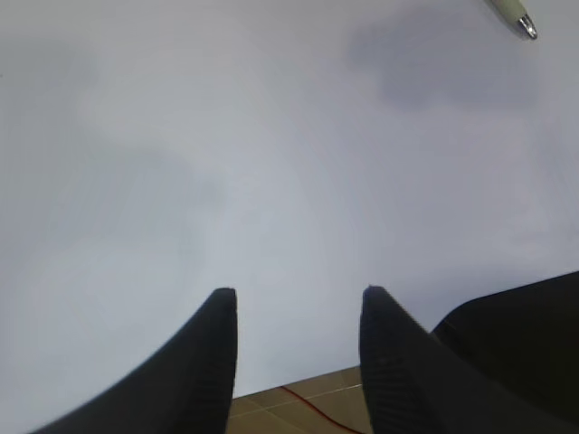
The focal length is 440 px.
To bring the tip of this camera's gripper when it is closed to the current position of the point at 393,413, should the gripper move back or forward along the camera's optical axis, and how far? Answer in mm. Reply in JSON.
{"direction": "back", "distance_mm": 30}

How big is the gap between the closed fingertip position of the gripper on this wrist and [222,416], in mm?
31

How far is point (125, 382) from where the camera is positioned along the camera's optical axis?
0.075 metres

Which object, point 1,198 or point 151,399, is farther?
point 1,198

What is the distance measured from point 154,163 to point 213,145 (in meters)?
0.045

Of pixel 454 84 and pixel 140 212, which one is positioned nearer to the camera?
pixel 454 84

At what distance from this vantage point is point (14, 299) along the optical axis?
13.35 inches

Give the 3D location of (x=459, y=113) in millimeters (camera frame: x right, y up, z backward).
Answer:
(111, 58, -293)

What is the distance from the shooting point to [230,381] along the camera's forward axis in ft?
0.356

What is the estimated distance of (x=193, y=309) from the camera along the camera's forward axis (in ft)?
1.066

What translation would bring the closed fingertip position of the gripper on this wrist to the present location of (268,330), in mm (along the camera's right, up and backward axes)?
(-18, -60, -200)

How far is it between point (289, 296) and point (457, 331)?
0.377ft

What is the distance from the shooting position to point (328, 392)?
1.059 feet

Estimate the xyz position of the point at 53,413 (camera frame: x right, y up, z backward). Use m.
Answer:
(-0.181, -0.162, -0.345)

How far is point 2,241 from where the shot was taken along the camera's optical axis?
336 millimetres

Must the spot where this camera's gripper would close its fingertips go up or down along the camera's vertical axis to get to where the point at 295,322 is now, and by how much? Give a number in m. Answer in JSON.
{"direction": "down", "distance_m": 0.054}

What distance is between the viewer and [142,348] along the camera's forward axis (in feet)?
1.088

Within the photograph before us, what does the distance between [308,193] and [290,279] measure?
62mm

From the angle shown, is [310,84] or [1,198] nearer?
[310,84]

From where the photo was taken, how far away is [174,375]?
77 millimetres

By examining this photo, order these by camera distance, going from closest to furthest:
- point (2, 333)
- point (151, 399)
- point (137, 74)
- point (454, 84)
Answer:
point (151, 399)
point (454, 84)
point (137, 74)
point (2, 333)

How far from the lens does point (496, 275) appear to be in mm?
299

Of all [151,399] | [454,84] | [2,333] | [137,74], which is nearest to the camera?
[151,399]

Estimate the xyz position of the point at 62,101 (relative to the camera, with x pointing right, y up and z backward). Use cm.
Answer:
(-16.3, 7.2, -32.2)

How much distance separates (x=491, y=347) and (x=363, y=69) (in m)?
0.203

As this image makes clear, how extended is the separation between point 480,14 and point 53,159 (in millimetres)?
309

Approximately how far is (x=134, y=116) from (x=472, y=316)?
0.270 metres
